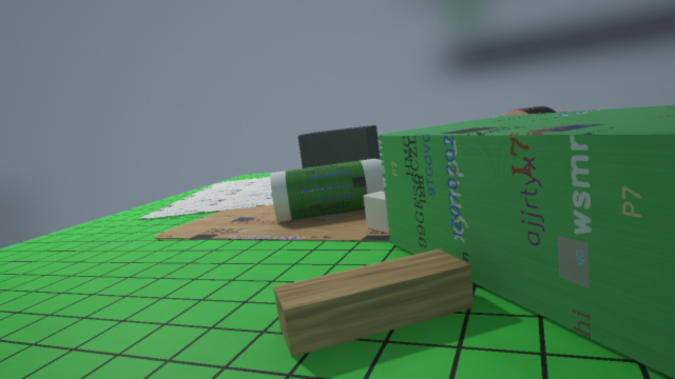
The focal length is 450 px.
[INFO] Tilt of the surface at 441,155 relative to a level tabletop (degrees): 90 degrees
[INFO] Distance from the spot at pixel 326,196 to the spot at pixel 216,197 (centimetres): 30.6 cm
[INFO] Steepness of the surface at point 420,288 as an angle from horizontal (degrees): 90 degrees
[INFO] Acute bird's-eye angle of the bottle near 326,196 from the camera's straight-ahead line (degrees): 86 degrees
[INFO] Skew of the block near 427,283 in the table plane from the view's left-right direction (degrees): 17 degrees
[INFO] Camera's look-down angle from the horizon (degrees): 9 degrees
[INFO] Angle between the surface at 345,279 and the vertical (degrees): 90 degrees
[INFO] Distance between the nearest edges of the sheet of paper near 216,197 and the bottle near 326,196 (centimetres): 7.6 cm
